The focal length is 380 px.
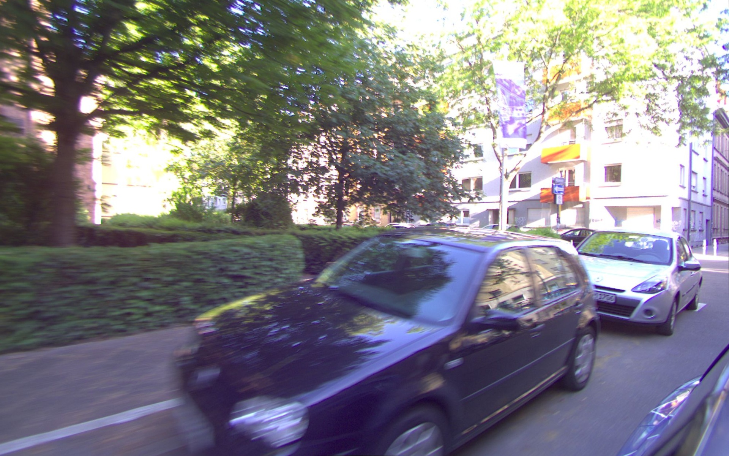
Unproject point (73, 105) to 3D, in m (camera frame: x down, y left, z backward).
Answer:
(-1.71, 4.30, -5.67)

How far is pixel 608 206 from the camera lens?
24992mm

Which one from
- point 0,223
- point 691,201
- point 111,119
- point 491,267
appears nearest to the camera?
point 491,267

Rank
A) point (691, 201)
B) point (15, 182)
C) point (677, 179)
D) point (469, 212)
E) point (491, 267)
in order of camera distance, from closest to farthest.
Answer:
point (491, 267) → point (15, 182) → point (677, 179) → point (691, 201) → point (469, 212)

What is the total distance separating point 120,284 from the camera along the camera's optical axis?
425 centimetres

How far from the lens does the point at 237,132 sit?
311 inches

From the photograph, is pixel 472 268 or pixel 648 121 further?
pixel 648 121

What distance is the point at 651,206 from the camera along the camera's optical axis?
2482 centimetres

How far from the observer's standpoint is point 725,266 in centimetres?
1443

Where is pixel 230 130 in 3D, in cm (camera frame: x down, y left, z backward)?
(-183, 266, -775)

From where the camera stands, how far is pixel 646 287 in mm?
5416

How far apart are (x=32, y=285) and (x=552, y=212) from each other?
29725 millimetres

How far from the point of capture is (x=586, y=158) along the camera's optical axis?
25917 millimetres

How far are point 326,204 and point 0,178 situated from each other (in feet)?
38.8

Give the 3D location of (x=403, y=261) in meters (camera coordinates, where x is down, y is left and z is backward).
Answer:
(0.38, -0.47, -4.00)

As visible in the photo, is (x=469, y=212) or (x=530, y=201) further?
(x=469, y=212)

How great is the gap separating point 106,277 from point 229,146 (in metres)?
11.8

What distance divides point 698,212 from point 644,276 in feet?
101

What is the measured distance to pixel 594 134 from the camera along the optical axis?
83.6ft

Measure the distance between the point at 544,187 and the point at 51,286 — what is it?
2833cm

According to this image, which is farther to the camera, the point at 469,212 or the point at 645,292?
the point at 469,212

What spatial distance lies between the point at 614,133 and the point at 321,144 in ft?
68.8

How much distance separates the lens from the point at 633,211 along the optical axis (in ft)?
81.9
